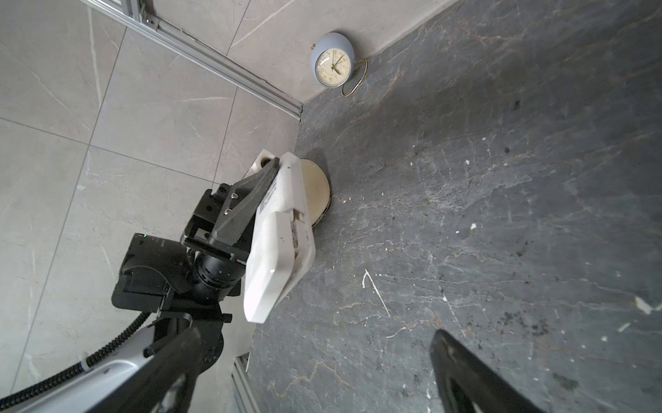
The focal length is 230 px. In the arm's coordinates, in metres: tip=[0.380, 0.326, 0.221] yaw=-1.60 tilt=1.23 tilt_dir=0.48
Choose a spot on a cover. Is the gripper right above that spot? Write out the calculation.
Cover: pixel (266, 257)
Spot straight below the gripper: (505, 339)
Error right in the image: about -0.017 m
Error up in the image: about 0.034 m
Image right, in the arm's axes = (cos(yaw), sin(yaw)) = (cos(-1.60), sin(-1.60)) = (-0.029, -1.000)
Image up, in the arm's axes = (-sin(yaw), cos(yaw)) = (1.000, -0.029)
Move = error right * image right + error up * image up = -0.017 * (-0.029, -1.000) + 0.034 * (1.000, -0.029) = (0.034, 0.016) m
New position = tip + move = (0.380, 0.326) + (0.034, 0.016) = (0.414, 0.342) m
Distance to move = sqrt(0.034^2 + 0.016^2) = 0.038 m
Lined up (within 0.02 m)? 0.038 >= 0.02, so no
